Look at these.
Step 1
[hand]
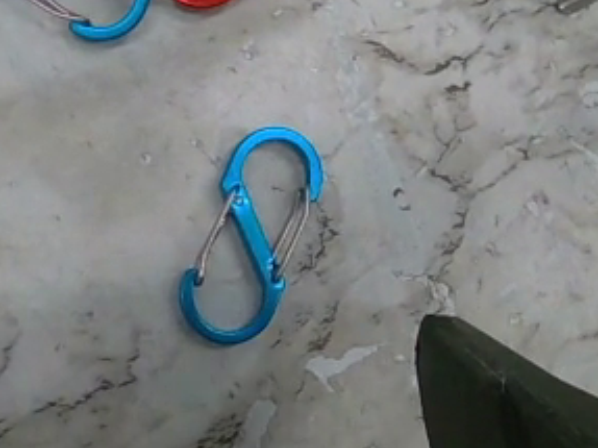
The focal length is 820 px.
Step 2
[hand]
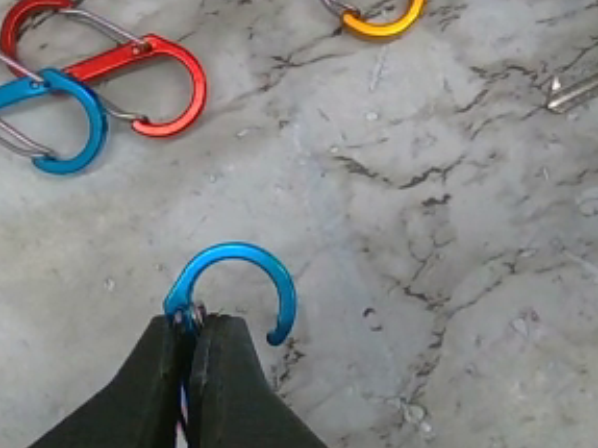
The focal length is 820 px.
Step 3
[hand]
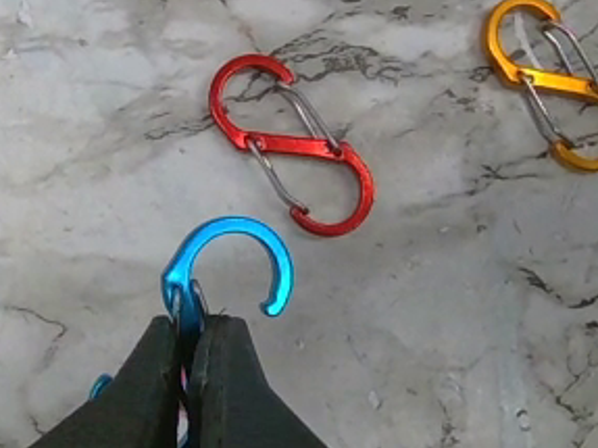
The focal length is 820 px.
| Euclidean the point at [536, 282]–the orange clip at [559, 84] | 5 cm |
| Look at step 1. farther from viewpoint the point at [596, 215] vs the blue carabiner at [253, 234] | the point at [596, 215] |
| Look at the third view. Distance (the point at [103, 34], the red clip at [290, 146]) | 5 cm |
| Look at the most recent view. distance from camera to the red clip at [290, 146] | 20 cm |
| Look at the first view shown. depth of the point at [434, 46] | 21 cm |
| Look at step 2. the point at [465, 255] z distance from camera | 20 cm |
